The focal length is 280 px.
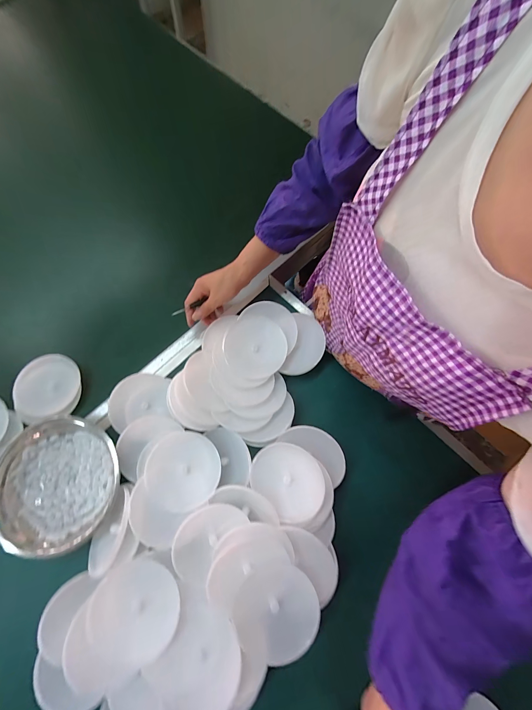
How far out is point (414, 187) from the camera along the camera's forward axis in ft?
0.73

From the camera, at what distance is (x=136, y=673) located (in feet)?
1.18

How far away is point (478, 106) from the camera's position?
17.5 cm

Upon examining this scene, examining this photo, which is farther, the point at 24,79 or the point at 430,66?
the point at 24,79

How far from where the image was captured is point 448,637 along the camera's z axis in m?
0.30

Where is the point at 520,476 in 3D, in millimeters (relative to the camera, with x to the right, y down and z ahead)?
(217, 102, 250)

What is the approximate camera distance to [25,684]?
405 millimetres

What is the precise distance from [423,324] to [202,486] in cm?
37.8

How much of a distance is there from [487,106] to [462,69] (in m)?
0.03

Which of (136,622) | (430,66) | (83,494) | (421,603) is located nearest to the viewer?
(430,66)

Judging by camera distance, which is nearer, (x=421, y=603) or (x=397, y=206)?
(x=397, y=206)

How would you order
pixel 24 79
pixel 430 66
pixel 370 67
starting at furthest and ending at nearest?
1. pixel 24 79
2. pixel 370 67
3. pixel 430 66

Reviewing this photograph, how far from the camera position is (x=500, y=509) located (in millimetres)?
260

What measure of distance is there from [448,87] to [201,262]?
2.250ft

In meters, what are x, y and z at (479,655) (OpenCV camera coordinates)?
(0.205, 0.288, 0.284)

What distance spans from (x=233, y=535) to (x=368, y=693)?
0.25 meters

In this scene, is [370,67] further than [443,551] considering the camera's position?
No

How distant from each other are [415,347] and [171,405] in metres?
0.35

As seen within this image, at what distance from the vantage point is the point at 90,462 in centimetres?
45.2

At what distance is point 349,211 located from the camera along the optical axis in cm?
27.8

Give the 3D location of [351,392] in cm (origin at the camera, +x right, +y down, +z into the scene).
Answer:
(16.0, 6.8, 52.9)

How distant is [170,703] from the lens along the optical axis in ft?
1.16

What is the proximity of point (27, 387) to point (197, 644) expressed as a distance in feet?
1.59
